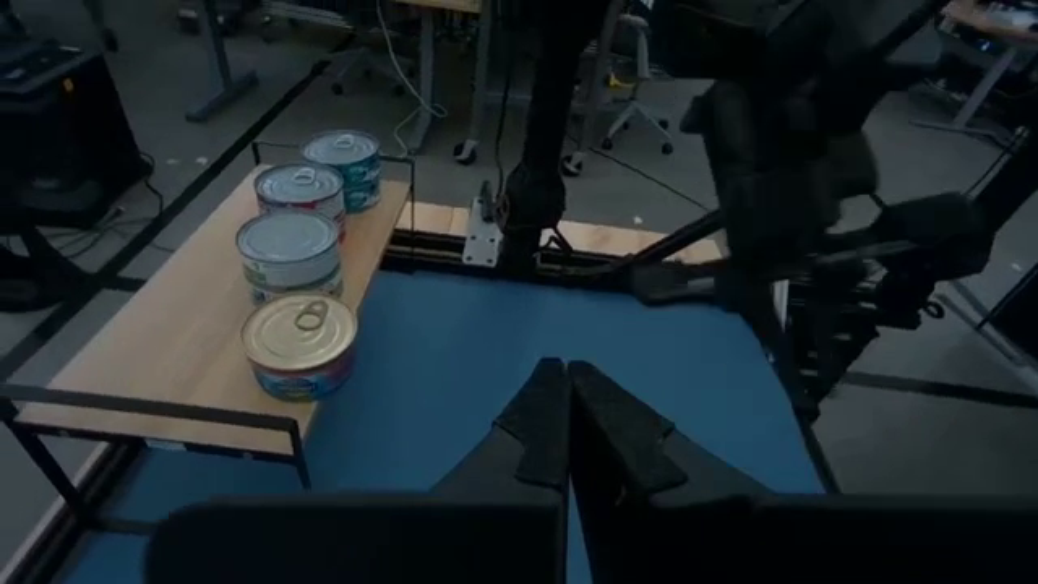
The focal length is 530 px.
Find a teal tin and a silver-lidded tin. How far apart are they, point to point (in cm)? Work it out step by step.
Teal tin: pixel (341, 148), depth ≈ 59.9 cm
Silver-lidded tin: pixel (300, 185), depth ≈ 53.1 cm
Difference across the image ≈ 6.0 cm
Depth difference = 59.9 - 53.1 = 6.8 cm
Distance = √(difference across the image² + depth difference²) = √(6.0² + 6.8²) = 9.1 cm
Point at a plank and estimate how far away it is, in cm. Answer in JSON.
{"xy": [164, 356], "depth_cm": 41.9}
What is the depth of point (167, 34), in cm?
359.2
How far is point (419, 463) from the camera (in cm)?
54.4
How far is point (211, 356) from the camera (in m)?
0.426
